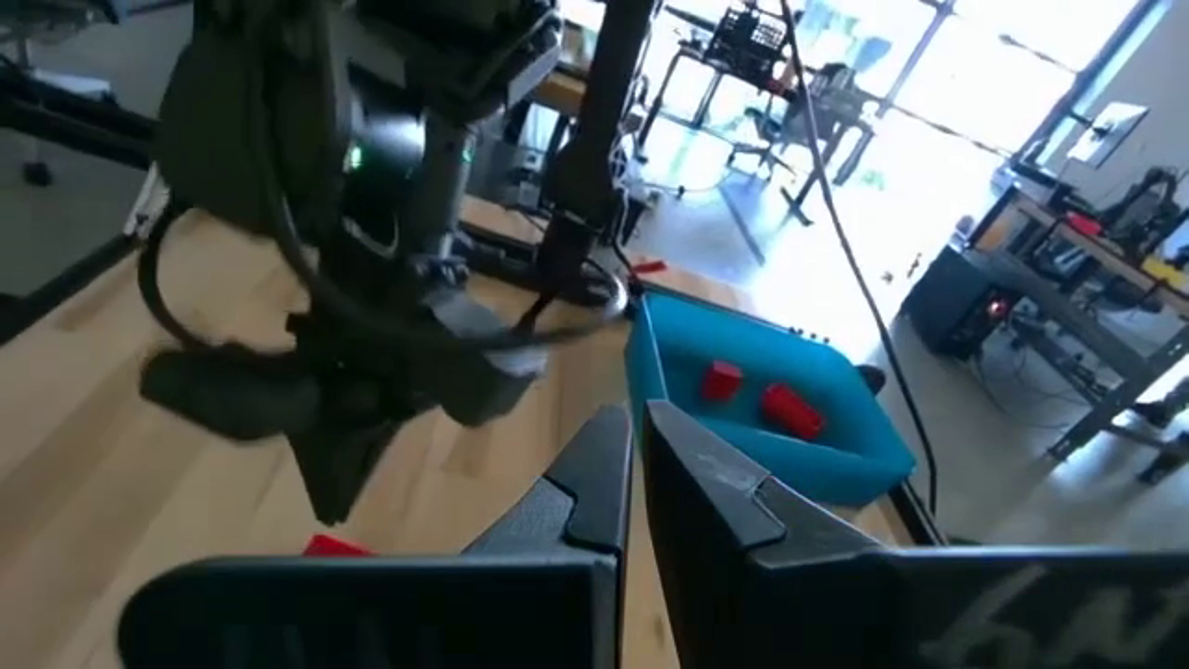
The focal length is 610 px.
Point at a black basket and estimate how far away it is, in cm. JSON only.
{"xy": [745, 47], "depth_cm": 354.5}
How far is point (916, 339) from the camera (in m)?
3.24
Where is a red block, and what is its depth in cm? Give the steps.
Pixel: (786, 409)
Edges: (763, 392), (816, 435)
Span in the image = sqrt((816 - 763)^2 + (435 - 392)^2) = 68 px
Real span ≈ 6.8 cm
Depth = focal length * real span / span in the image = 610 * 6.8 / 68 = 61.0 cm
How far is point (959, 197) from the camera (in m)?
4.09
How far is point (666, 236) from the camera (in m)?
3.16
